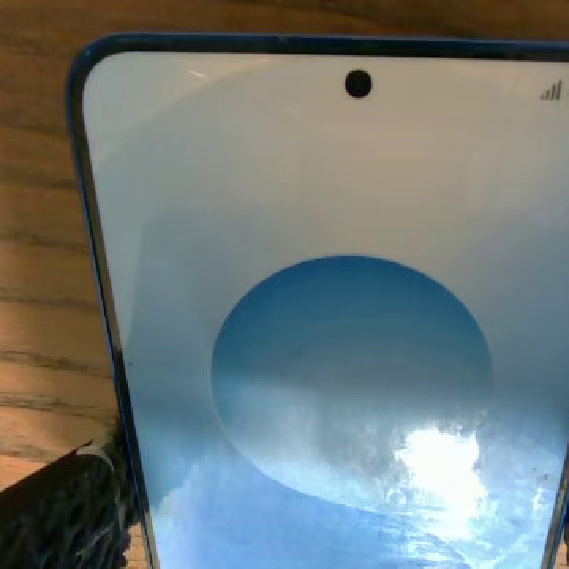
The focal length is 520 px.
Under 2 cm from my fingertips to the phone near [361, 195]? -> no
